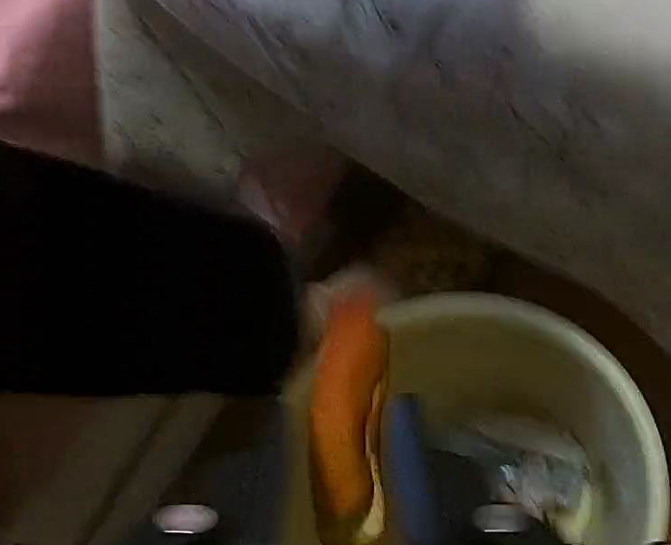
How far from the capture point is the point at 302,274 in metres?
0.463

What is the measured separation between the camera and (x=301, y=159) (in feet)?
1.262

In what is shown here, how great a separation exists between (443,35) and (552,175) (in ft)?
0.174

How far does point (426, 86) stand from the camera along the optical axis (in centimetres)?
16.6

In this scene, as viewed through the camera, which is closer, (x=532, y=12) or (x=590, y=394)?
(x=532, y=12)

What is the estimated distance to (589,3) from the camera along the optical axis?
0.135 meters

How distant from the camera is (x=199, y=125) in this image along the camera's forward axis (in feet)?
1.124

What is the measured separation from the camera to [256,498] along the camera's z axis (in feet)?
0.279

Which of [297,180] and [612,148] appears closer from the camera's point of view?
[612,148]

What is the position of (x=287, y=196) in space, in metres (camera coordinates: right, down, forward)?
(-0.036, -0.056, 0.411)

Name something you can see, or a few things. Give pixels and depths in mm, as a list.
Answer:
- curled orange peel (346, 415): 113 mm

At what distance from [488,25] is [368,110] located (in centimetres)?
6.1

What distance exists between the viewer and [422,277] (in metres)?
0.494

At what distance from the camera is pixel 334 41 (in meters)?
0.181

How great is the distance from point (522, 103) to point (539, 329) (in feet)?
0.494

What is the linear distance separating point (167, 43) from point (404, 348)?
0.221 meters

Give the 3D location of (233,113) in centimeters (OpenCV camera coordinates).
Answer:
(-6.5, -10.0, 33.9)

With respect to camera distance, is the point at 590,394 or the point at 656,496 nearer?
the point at 656,496
